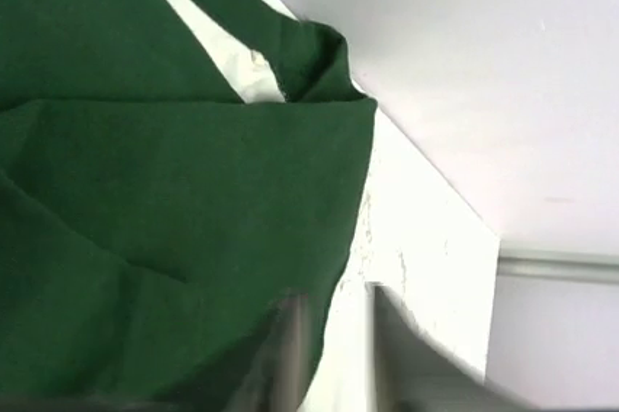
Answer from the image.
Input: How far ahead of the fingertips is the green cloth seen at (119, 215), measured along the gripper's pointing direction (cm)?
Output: 3
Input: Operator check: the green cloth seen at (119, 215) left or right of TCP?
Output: left
